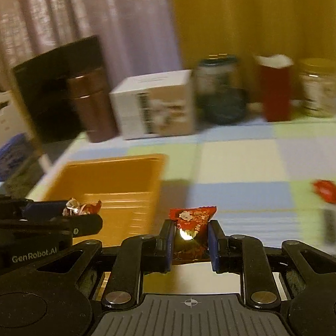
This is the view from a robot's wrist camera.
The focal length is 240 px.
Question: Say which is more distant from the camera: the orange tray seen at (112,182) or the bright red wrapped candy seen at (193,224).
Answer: That's the orange tray.

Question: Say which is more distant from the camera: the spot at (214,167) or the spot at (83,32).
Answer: That's the spot at (83,32).

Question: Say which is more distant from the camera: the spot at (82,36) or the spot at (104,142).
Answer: That's the spot at (82,36).

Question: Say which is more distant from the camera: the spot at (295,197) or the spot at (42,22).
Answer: That's the spot at (42,22).

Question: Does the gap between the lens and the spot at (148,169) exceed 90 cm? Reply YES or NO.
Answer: NO

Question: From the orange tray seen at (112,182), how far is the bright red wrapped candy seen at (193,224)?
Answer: Close to 34.8 cm.

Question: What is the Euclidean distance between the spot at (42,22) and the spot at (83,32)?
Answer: ~36.5 cm

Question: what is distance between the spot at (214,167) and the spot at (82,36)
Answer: Straight line: 146.8 cm.

